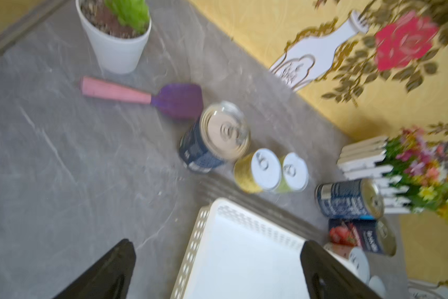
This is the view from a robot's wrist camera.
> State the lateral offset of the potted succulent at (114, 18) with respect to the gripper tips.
left 5.6 in
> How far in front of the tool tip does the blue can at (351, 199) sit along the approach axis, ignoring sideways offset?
9.5 in
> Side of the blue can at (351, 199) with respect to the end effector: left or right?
right
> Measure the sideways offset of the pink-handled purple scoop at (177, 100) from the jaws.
left 2.8 in
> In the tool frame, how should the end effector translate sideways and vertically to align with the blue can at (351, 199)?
right 12.0 in / down 7.1 in
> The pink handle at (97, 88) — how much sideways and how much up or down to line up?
left 6.9 in / up 1.8 in
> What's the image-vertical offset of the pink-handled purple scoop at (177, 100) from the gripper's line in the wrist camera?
up 0.5 in
